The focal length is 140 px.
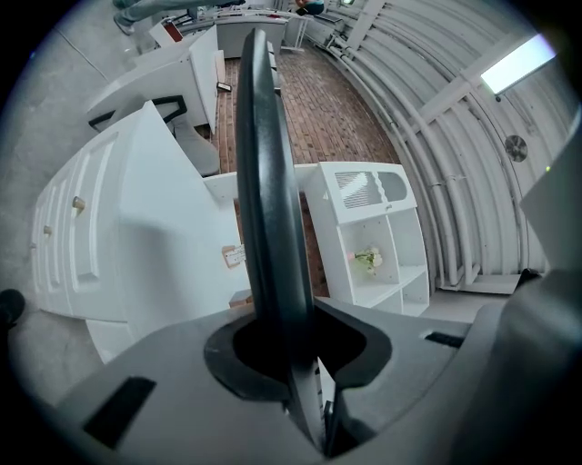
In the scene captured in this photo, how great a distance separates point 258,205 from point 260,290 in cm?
4.5

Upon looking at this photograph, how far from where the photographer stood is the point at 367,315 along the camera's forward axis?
69 millimetres

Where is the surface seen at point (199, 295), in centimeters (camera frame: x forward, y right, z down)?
(30.9, -24.6, 17.3)

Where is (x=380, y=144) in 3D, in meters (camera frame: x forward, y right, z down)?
(1.148, 0.927, -0.903)

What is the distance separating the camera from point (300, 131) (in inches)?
37.79

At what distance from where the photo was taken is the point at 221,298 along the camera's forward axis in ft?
1.465

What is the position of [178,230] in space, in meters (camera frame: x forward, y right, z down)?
(0.286, -0.280, -0.002)

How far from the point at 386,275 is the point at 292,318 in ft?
2.762

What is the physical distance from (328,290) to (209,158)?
105.0cm

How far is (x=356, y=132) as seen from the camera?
1.095 metres

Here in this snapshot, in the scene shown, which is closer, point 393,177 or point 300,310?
point 300,310

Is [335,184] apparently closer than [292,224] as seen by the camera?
No

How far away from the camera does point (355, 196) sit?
1.969ft

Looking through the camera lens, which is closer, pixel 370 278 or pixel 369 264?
pixel 369 264

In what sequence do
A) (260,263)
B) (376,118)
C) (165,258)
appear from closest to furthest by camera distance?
1. (260,263)
2. (165,258)
3. (376,118)

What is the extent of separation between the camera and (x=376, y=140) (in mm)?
1144

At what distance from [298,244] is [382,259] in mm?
823

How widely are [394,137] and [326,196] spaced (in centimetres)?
152.2

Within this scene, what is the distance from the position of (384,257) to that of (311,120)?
1215 mm

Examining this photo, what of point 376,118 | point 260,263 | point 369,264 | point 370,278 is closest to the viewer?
point 260,263

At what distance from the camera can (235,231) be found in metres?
0.687

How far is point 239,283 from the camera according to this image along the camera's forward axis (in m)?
0.652

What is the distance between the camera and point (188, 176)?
0.358 metres
